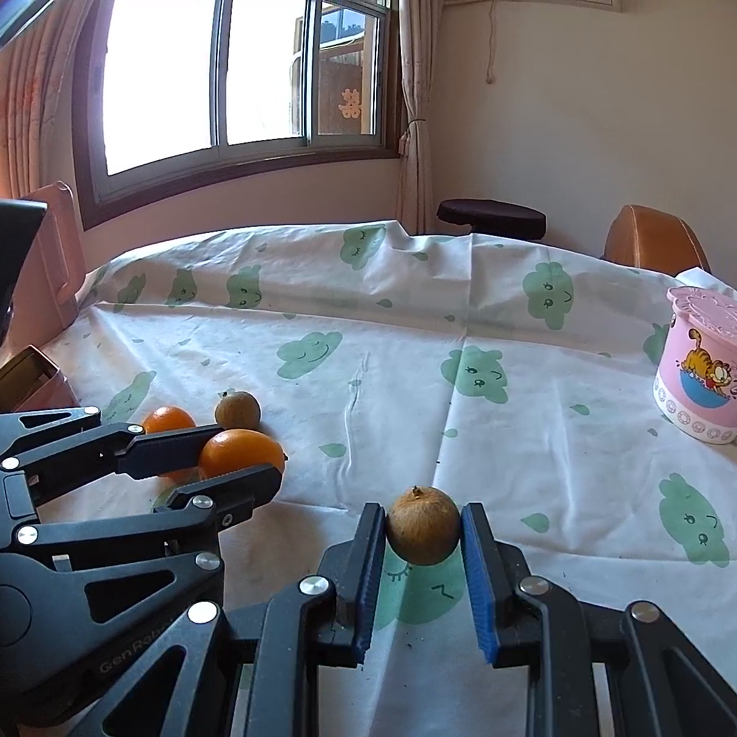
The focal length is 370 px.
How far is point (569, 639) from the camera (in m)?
0.058
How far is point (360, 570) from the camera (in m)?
0.084
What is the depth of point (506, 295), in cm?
28.9
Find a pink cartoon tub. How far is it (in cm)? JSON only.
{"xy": [723, 354], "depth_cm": 16.9}
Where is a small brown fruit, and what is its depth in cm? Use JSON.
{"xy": [423, 526], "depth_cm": 10.9}
